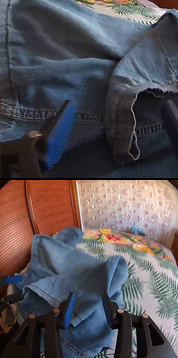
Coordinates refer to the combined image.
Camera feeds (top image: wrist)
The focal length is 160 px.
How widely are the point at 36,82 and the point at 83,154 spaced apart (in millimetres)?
81

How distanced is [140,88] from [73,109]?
0.067m

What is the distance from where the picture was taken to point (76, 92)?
157mm

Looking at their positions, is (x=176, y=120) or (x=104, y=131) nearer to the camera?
(x=176, y=120)

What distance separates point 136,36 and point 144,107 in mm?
123

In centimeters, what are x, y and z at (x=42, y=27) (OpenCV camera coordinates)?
(-5.8, -7.1, 17.3)

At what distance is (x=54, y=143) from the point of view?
0.272ft

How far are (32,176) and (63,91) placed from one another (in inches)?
4.07

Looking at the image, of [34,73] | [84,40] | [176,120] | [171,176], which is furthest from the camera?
[84,40]

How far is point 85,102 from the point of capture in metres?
0.154

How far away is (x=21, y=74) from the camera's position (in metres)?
0.155

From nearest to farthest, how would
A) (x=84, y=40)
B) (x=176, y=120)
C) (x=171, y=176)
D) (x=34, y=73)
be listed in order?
1. (x=176, y=120)
2. (x=171, y=176)
3. (x=34, y=73)
4. (x=84, y=40)

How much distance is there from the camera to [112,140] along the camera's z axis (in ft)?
0.437

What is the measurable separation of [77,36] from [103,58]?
0.133 ft

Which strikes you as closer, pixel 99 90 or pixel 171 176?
pixel 171 176

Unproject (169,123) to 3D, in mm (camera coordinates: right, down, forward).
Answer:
(50, 23, 90)

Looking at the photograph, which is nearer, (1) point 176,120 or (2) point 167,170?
(1) point 176,120

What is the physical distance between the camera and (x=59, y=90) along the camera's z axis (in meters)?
0.155

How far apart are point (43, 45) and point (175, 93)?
0.157 meters

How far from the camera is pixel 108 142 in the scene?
0.449ft

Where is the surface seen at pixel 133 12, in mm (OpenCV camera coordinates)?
(118, -209, 386)

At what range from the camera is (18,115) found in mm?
141

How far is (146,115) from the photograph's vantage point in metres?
0.144
